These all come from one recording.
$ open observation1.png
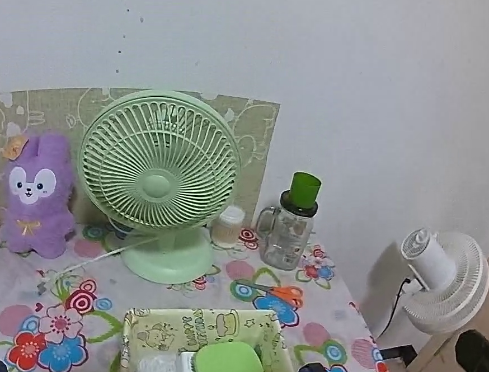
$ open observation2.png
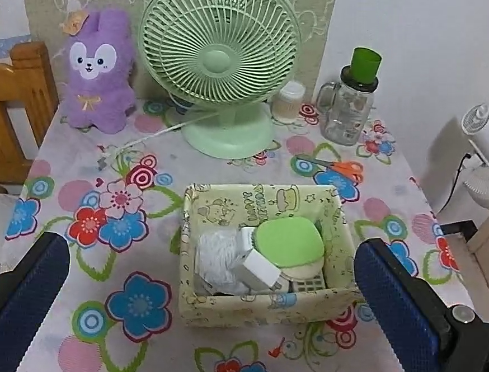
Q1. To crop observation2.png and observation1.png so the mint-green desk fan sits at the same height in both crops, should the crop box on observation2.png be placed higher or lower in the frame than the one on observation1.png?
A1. higher

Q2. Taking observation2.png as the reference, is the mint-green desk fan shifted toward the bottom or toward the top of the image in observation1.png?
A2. toward the bottom

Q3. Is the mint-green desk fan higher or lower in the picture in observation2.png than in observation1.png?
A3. higher

